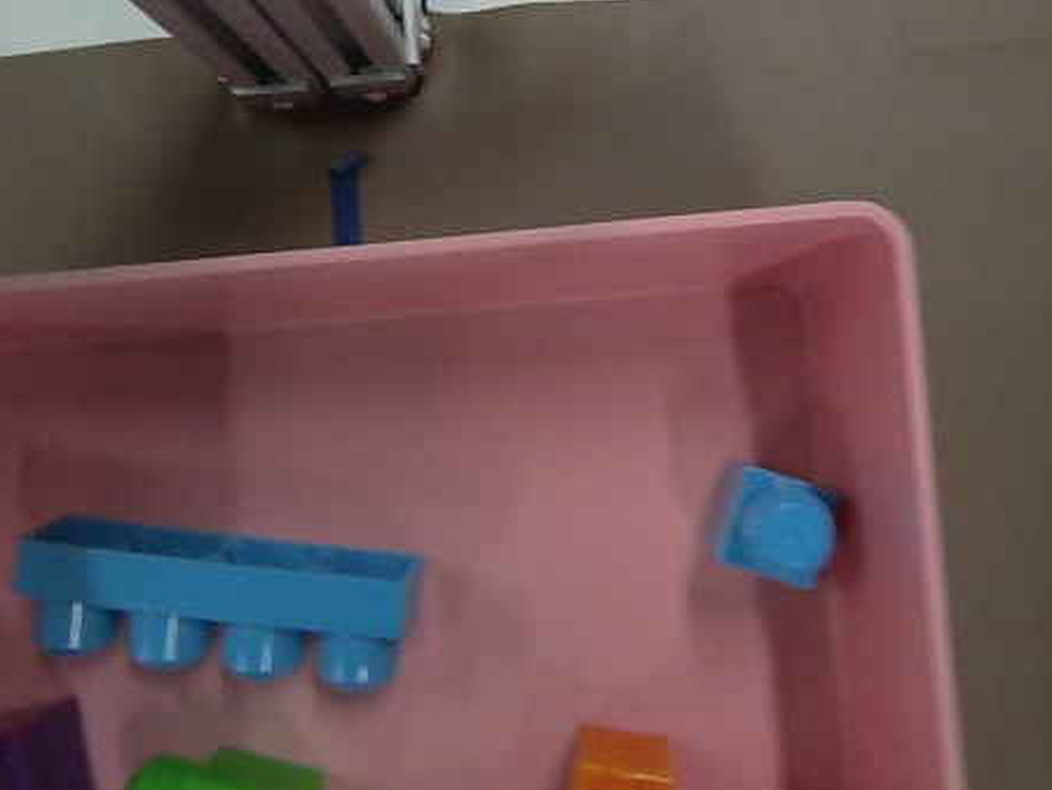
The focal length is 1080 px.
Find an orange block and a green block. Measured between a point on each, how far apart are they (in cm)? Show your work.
Orange block: at (622, 772), depth ≈ 33.4 cm
Green block: at (242, 788), depth ≈ 34.6 cm
Difference in the image plane ≈ 12.2 cm
Depth difference = 34.6 - 33.4 = 1.2 cm
Total distance = √(difference in the image plane² + depth difference²) = √(12.2² + 1.2²) = 12.3 cm
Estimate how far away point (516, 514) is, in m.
0.380
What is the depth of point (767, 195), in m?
0.394
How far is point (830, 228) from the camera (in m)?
0.301
